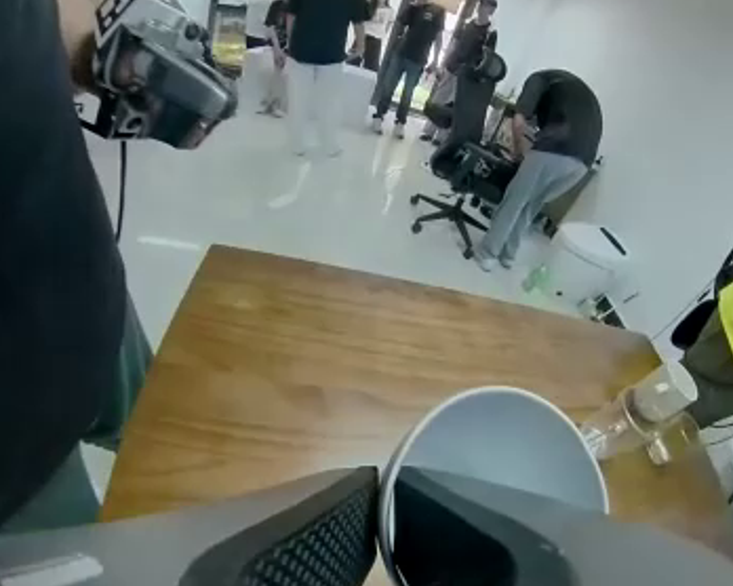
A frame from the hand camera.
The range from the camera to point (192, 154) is 7.1 ft.
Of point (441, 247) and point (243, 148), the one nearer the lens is point (441, 247).
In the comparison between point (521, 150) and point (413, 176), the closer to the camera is point (521, 150).
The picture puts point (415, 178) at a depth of 8.9 ft.
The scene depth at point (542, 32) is 10.3 ft.
